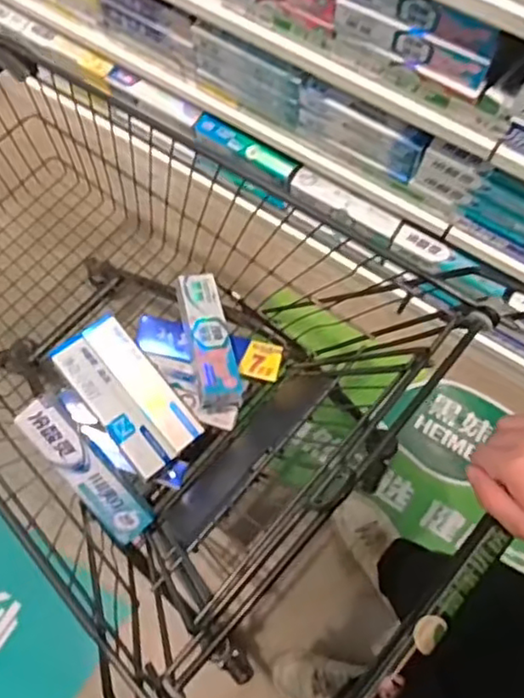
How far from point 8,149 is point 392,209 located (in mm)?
701

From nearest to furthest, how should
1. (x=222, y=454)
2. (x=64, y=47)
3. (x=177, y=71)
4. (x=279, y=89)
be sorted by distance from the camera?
(x=222, y=454) → (x=279, y=89) → (x=177, y=71) → (x=64, y=47)

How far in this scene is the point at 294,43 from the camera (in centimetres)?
101.2

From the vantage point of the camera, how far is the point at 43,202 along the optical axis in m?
1.085

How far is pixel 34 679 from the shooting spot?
1.334m

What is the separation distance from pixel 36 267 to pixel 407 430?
847mm

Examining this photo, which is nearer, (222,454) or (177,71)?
(222,454)

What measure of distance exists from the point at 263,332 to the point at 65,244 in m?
0.371

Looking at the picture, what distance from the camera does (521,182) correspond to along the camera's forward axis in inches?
39.89

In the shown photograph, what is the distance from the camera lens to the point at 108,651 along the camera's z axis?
0.548 metres

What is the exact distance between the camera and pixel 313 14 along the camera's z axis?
937mm

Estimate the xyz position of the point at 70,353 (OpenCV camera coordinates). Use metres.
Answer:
(-0.283, 0.005, 0.944)

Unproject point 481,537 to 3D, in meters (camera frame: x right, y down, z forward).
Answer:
(0.165, 0.141, 0.500)

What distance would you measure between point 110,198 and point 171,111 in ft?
1.303

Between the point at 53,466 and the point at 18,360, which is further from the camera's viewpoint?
the point at 18,360

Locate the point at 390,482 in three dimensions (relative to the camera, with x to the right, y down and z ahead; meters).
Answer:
(0.276, 0.287, 1.430)

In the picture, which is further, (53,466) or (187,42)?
(187,42)

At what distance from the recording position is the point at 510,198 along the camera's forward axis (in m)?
1.060

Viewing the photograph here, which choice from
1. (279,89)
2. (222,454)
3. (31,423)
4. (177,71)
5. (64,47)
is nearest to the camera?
(31,423)

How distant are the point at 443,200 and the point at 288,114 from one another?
32.2 cm

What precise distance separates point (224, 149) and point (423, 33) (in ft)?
1.867

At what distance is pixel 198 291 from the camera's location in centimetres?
99.9

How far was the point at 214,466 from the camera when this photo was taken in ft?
3.214
